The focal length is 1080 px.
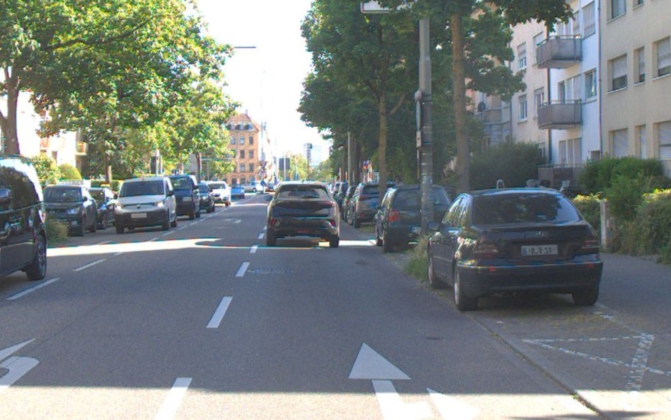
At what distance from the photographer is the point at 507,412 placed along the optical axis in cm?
737

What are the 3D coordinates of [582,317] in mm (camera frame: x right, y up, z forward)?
(2741, -1128, 12065)

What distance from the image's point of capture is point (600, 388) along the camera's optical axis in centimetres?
807

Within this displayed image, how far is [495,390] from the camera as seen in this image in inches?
321

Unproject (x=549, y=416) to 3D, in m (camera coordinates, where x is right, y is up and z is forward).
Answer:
(1.43, -1.32, 7.29)

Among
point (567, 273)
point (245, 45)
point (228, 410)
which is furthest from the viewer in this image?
point (245, 45)

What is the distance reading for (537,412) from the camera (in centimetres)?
729

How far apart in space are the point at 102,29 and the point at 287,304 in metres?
17.9

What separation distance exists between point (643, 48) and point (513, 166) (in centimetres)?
1436

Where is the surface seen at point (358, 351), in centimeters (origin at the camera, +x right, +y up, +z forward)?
(21, -123, 991)

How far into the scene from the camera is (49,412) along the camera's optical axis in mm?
7148

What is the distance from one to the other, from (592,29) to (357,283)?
111 feet

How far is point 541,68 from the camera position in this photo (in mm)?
56907

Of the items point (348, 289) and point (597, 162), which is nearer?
point (348, 289)

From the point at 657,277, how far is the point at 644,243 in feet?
15.3

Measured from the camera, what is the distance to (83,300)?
13917 millimetres

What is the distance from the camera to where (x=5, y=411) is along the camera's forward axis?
23.7ft

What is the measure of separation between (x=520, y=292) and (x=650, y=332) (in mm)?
2503

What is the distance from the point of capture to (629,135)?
1644 inches

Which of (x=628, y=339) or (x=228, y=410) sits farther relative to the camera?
(x=628, y=339)

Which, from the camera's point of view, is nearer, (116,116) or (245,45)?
(116,116)

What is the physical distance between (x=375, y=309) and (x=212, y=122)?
6676cm

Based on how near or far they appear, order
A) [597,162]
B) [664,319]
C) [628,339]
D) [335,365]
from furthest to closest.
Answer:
[597,162] → [664,319] → [628,339] → [335,365]
